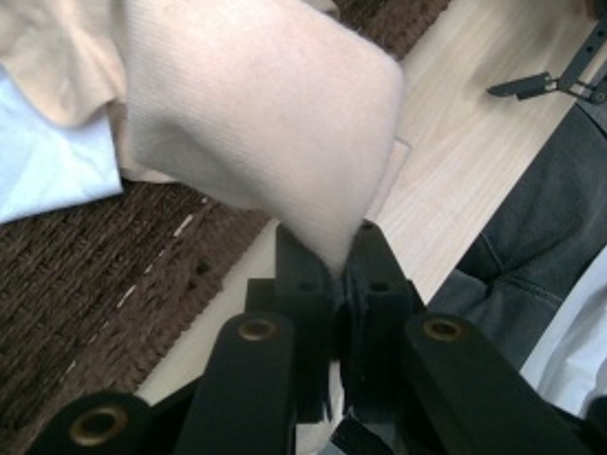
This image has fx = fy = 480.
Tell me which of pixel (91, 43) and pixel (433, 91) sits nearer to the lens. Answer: Between pixel (91, 43) and pixel (433, 91), the one closer to the camera is pixel (91, 43).
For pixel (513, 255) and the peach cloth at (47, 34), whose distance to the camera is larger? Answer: Between pixel (513, 255) and the peach cloth at (47, 34), the object deeper in the scene is pixel (513, 255).
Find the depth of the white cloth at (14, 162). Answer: Measured from the camera, the white cloth at (14, 162) is 24 centimeters away.
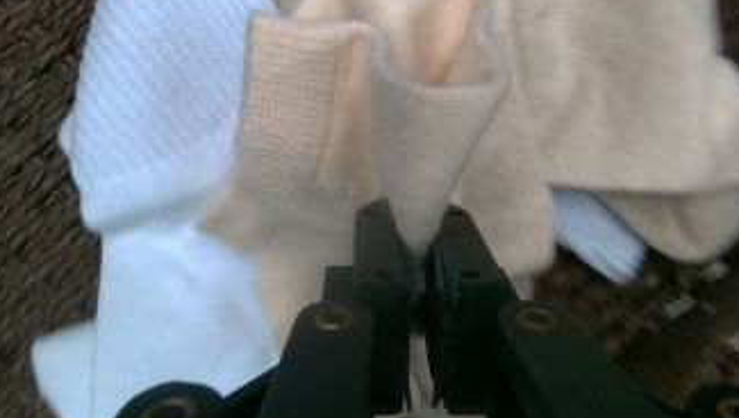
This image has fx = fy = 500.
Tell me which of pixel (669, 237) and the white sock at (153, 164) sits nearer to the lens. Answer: Between pixel (669, 237) and the white sock at (153, 164), the one closer to the camera is the white sock at (153, 164).
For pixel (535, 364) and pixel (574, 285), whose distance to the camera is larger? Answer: Between pixel (535, 364) and pixel (574, 285), the object deeper in the scene is pixel (574, 285).
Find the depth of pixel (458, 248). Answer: Measured from the camera, pixel (458, 248) is 9 centimeters away.
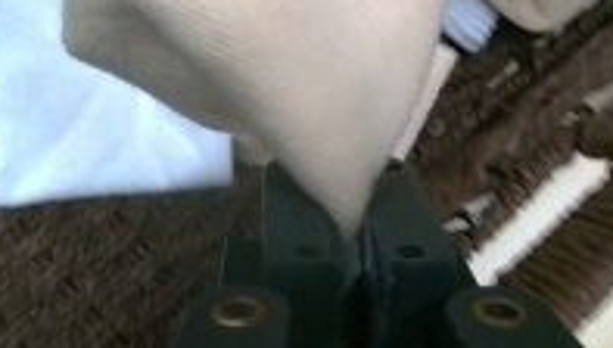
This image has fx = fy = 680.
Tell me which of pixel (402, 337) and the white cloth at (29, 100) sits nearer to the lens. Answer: Between pixel (402, 337) and the white cloth at (29, 100), the one closer to the camera is pixel (402, 337).
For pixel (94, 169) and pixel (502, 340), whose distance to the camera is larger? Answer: Between pixel (94, 169) and pixel (502, 340), the object deeper in the scene is pixel (94, 169).
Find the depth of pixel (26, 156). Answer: Measured from the camera, pixel (26, 156) is 20 centimeters away.
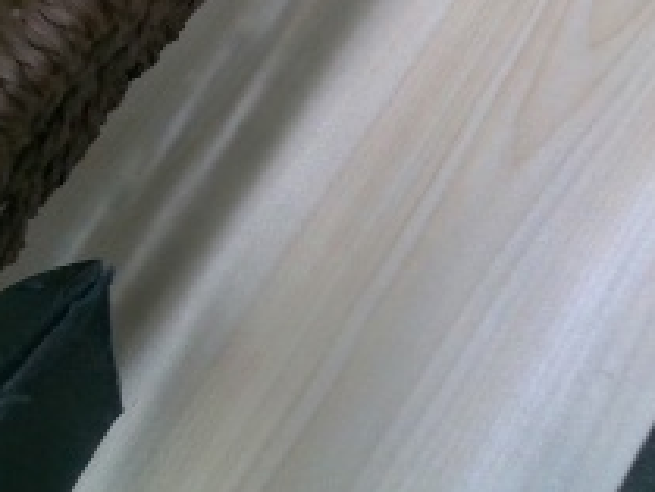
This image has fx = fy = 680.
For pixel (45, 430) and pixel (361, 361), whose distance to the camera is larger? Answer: Between pixel (45, 430) and pixel (361, 361), the object deeper in the scene is pixel (361, 361).
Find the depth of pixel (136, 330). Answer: Measured from the camera, pixel (136, 330) is 16 centimeters away.
